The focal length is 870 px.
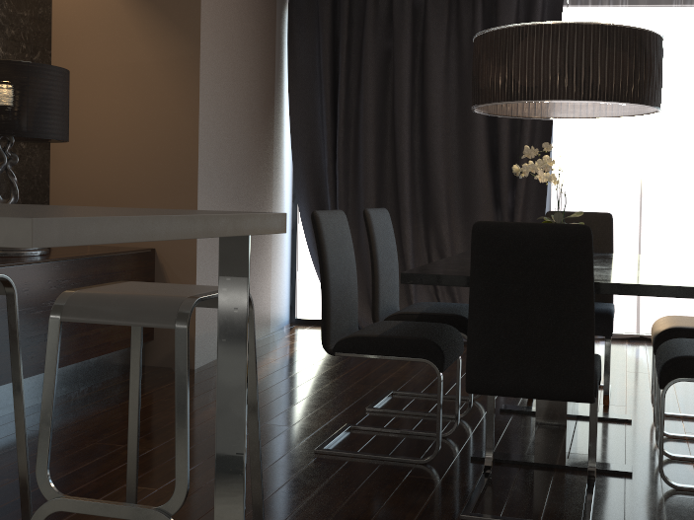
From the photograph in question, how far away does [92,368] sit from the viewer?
4683mm

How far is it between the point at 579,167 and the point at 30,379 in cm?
393

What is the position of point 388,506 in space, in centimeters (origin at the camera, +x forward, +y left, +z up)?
(293, -14, -82)

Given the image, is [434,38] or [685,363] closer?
[685,363]

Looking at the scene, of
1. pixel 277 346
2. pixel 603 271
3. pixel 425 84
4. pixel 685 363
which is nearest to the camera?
pixel 685 363

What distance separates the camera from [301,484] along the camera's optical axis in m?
3.14

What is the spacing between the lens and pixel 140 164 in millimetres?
5123

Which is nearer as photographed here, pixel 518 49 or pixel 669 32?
pixel 518 49

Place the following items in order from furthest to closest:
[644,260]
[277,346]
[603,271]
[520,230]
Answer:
[277,346]
[644,260]
[603,271]
[520,230]

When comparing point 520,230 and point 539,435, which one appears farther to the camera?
point 539,435

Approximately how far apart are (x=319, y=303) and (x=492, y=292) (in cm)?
419

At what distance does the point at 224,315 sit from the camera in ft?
5.91

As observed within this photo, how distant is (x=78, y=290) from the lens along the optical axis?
2.08 m

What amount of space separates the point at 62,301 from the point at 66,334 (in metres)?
2.47

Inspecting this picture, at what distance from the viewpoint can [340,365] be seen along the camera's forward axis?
17.2ft

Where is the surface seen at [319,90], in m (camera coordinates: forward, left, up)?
(6.53, 0.21, 1.28)

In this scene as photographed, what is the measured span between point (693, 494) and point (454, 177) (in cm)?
361

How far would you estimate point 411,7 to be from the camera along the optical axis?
619 cm

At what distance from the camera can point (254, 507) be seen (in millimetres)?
2321

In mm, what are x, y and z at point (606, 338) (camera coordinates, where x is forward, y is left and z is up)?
(4233, -1284, -392)

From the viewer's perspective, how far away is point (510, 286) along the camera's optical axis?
2.69 metres

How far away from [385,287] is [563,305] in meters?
1.64

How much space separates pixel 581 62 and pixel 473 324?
3.86ft
